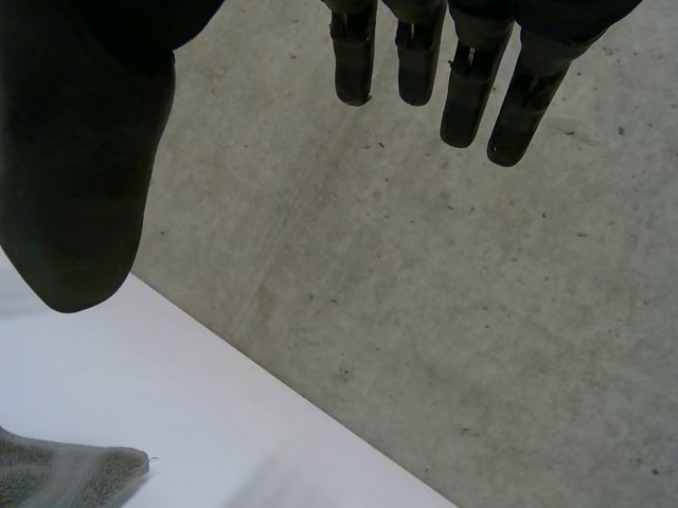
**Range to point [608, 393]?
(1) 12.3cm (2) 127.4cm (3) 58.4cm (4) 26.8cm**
(3) 58.4cm

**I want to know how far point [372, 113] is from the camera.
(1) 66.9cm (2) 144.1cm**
(1) 66.9cm

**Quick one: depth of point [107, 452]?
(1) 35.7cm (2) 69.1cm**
(1) 35.7cm

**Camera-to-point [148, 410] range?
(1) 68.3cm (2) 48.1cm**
(2) 48.1cm

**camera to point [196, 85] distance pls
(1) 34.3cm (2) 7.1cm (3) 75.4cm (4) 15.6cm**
(3) 75.4cm

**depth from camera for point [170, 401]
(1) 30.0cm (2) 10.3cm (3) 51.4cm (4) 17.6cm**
(3) 51.4cm

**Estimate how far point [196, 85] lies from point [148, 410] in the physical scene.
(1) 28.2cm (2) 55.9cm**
(2) 55.9cm

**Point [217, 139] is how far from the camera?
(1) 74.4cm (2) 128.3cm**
(1) 74.4cm

